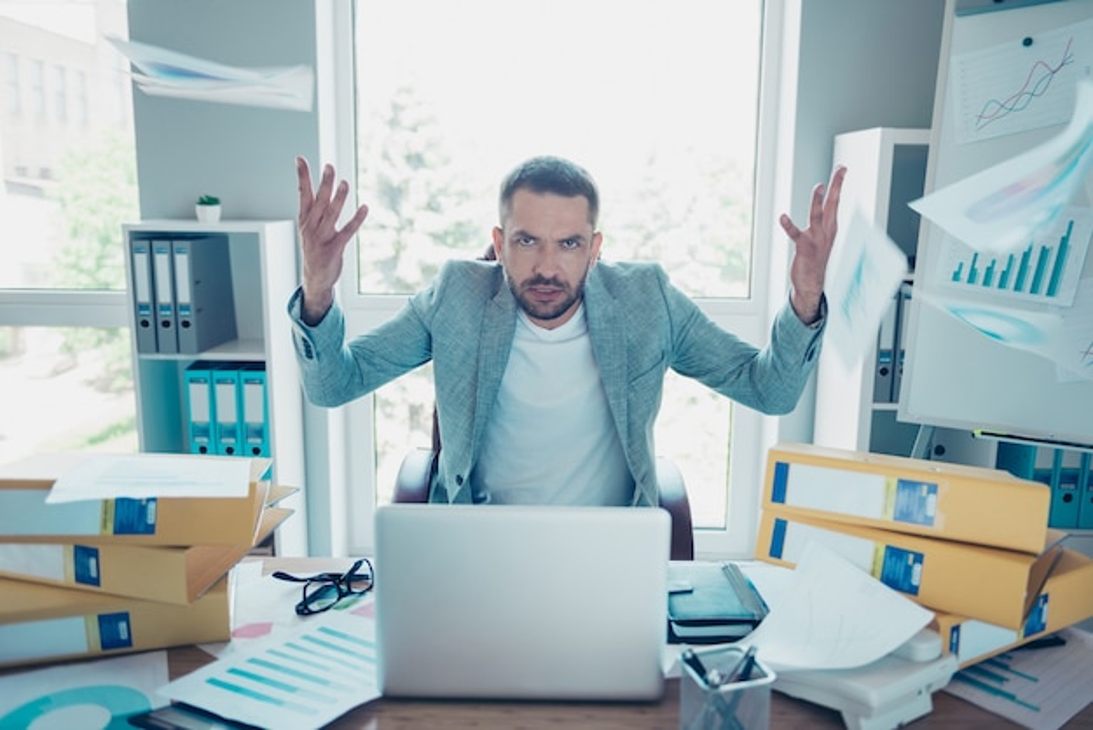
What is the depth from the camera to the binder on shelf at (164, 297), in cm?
247.7
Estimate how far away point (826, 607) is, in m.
1.103
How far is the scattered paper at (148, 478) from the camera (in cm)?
118.7
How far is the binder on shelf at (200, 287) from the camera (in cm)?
252.0
